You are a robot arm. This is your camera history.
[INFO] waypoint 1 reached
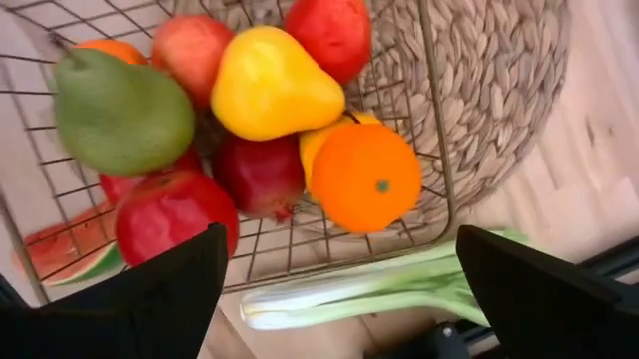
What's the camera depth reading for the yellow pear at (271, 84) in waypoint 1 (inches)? around 7.9 inches
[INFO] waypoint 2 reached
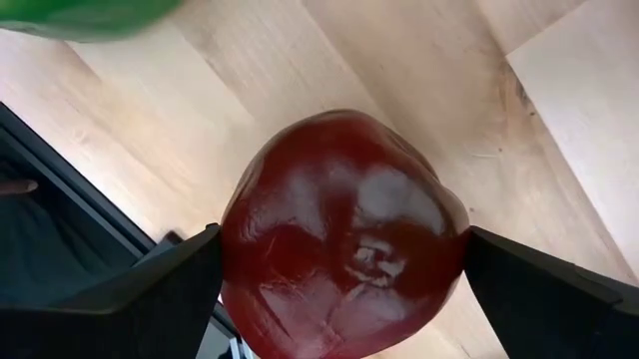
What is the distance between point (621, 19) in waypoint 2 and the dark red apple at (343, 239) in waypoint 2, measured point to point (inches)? around 4.3 inches
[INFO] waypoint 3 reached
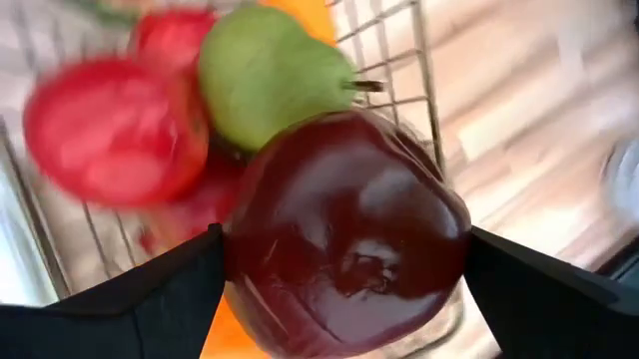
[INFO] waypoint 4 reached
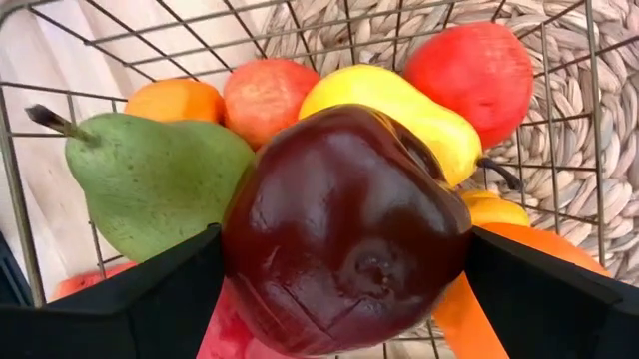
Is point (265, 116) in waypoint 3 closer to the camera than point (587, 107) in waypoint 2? no
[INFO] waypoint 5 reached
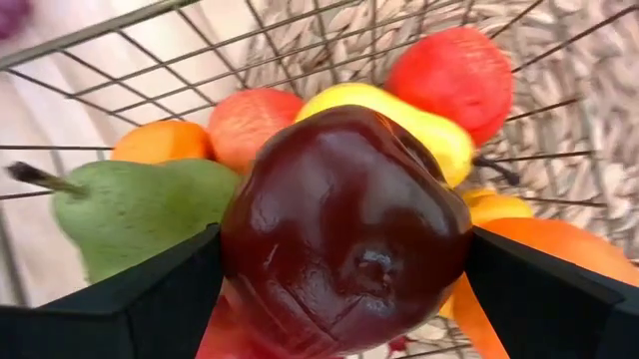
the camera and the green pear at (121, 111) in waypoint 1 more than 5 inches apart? yes
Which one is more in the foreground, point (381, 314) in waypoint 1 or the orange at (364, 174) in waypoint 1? the orange at (364, 174) in waypoint 1
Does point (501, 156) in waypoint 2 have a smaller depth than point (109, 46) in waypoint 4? yes
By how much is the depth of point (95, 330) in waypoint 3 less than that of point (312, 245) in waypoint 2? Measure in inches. 1.3 inches
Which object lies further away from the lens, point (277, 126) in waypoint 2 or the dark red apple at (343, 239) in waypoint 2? point (277, 126) in waypoint 2
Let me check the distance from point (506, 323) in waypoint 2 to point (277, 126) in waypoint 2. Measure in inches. around 4.0 inches
